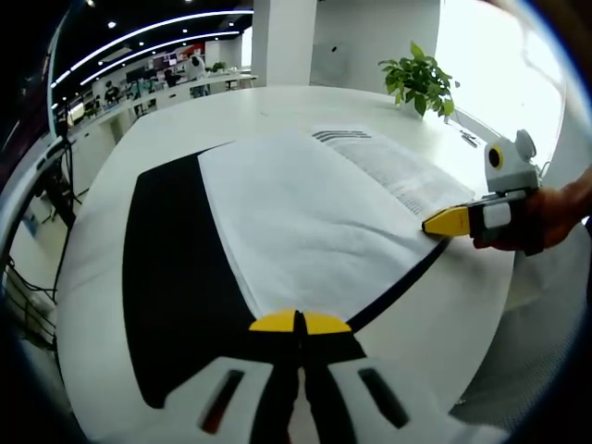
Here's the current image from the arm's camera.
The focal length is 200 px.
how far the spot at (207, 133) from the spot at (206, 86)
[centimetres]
442.8

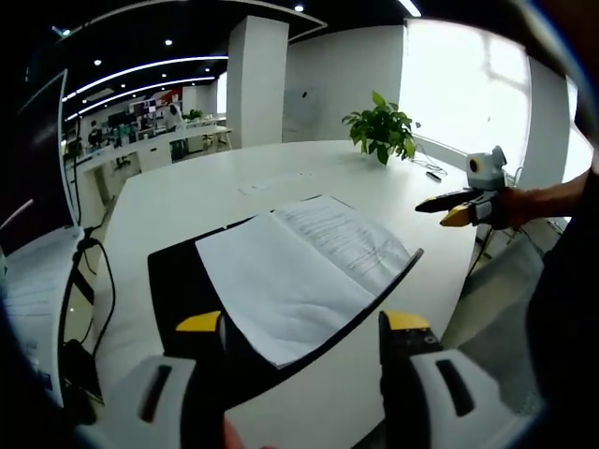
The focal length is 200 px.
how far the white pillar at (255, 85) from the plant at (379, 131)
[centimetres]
233.1

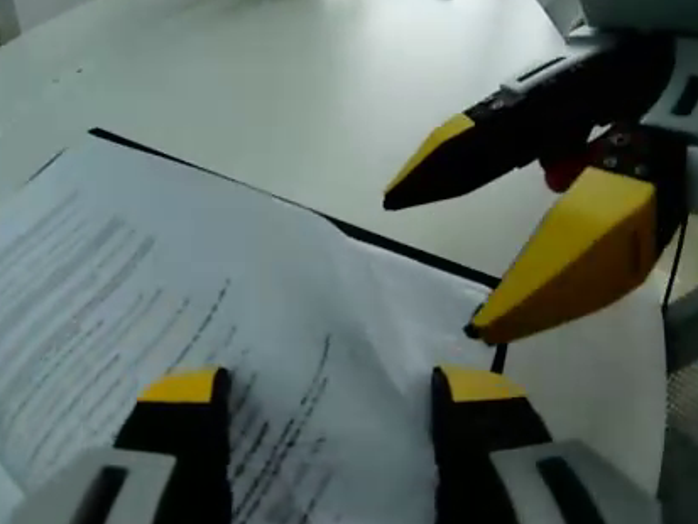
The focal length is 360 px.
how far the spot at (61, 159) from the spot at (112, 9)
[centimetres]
60.8

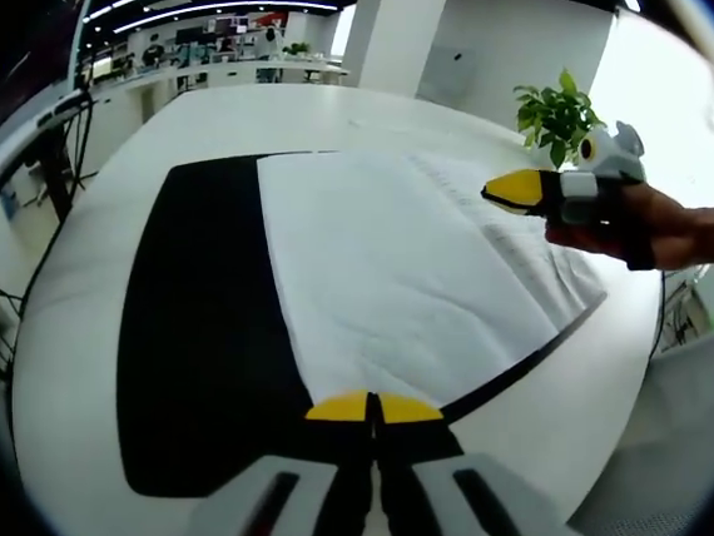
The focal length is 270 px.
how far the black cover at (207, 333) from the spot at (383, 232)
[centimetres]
15.0

